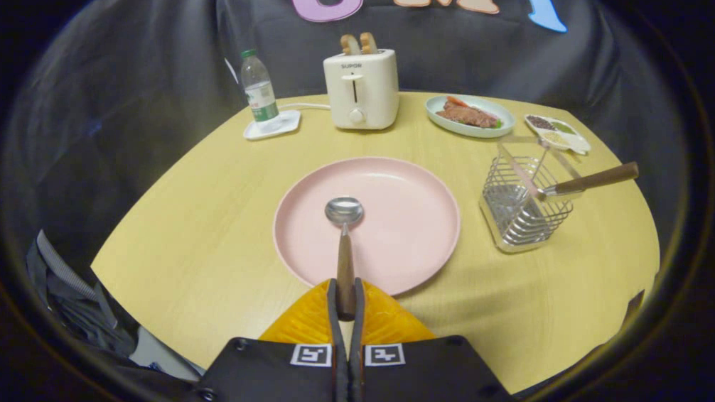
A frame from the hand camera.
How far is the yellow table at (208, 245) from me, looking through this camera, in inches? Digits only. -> 10.4
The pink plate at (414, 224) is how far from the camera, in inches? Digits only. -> 10.4
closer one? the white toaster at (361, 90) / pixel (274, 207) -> pixel (274, 207)
